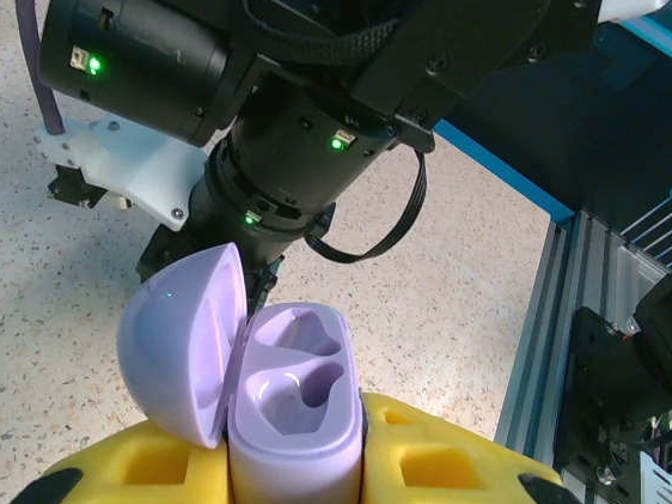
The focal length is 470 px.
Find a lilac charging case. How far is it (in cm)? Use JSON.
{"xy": [298, 423], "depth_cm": 7.2}
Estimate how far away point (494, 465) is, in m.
0.062
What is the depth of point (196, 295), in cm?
7.0
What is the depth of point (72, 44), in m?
0.138
